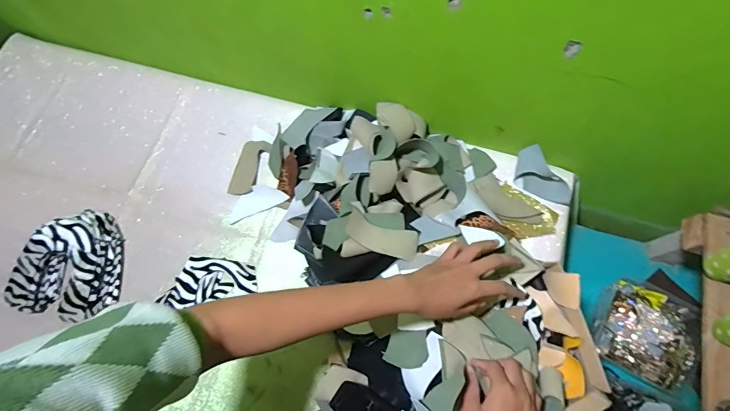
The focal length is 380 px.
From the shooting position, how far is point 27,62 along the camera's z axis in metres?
0.86

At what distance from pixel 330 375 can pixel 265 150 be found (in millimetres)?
430

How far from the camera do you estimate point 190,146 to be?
2.494 ft

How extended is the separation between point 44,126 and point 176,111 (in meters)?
0.28

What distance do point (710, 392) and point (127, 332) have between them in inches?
25.95

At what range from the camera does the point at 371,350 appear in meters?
0.54

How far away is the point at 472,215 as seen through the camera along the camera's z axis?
62.7 cm

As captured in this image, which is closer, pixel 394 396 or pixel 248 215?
pixel 394 396

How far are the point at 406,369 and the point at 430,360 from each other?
1.40 inches

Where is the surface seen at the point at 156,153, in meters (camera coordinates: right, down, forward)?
(-0.410, -0.101, 0.756)

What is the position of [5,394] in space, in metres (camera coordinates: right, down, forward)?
(-0.194, 0.102, 0.208)

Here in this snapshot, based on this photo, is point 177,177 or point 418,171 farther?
point 177,177

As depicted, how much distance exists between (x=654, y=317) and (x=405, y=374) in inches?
18.83

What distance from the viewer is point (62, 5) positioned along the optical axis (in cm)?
94.5

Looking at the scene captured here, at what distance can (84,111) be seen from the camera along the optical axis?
2.622 ft

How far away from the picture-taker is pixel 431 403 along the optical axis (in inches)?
18.30

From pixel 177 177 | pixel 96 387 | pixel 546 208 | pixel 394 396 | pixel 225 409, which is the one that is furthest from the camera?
pixel 177 177

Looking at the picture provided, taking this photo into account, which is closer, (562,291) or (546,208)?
(562,291)

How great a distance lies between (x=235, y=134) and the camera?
0.76m

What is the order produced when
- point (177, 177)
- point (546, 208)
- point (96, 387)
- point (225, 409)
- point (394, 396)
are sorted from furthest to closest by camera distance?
point (177, 177)
point (546, 208)
point (225, 409)
point (394, 396)
point (96, 387)

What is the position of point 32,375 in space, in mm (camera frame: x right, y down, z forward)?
(-191, 98, 221)

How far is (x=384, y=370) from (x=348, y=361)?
51 mm

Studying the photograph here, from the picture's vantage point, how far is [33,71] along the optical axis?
855mm
